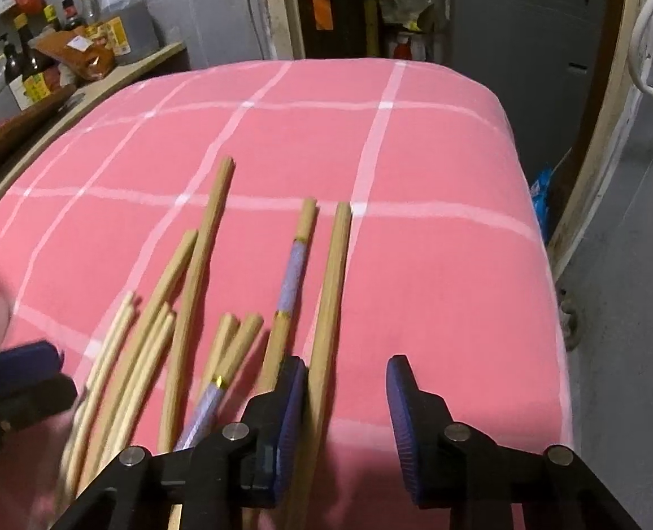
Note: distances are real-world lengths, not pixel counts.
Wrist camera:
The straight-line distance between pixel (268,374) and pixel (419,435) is 6.3 centimeters.
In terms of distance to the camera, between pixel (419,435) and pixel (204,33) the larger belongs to pixel (204,33).
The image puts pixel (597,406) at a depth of 60.9 centimeters.
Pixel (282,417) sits 8.6 centimeters from the camera.
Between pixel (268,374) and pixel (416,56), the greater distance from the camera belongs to pixel (416,56).
